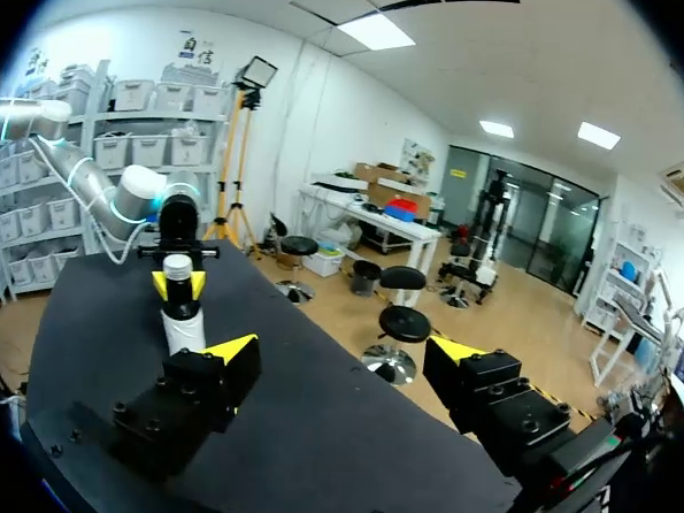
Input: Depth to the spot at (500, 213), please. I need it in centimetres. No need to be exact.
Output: ~270 cm
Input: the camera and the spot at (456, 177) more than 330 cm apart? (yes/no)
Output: yes
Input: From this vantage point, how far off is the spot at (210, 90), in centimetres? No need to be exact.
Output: ~135 cm
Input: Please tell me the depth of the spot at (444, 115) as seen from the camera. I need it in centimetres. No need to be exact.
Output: ~373 cm
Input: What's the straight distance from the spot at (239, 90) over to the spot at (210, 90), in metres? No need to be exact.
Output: ~0.28 m
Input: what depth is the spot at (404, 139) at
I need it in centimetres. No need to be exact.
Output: ~389 cm
